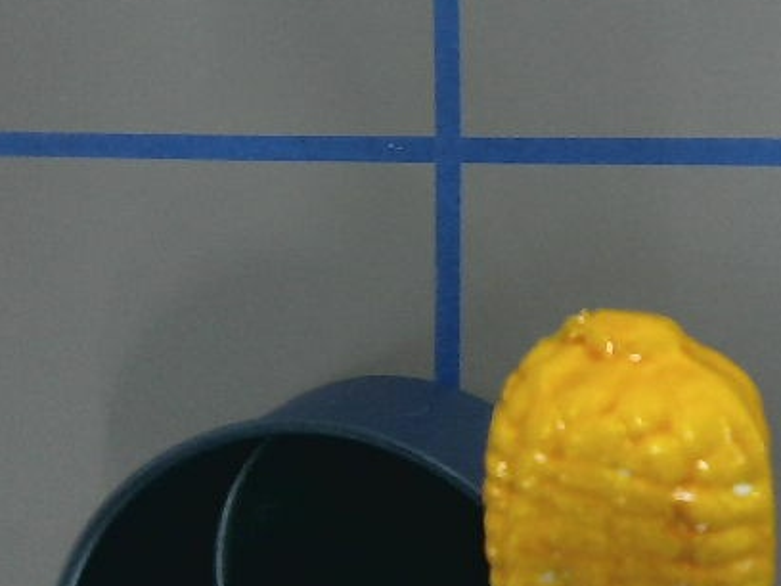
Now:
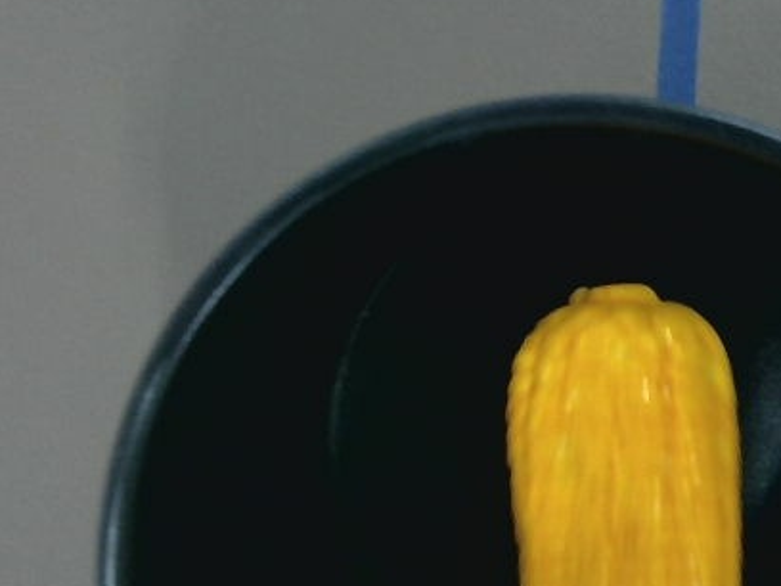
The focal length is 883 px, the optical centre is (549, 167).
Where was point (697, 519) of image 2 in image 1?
out of view
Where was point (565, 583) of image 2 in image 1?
out of view
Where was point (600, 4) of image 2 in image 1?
[394, 270]
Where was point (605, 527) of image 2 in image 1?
out of view
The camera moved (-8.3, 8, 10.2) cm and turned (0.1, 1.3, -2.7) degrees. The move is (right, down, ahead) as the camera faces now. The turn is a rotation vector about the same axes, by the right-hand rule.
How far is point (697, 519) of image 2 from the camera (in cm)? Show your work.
Match in image 1: out of view, so can't triangulate
Estimated depth ≈ 14.6 cm
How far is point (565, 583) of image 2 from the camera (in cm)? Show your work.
Match in image 1: out of view, so can't triangulate
Estimated depth ≈ 14.5 cm
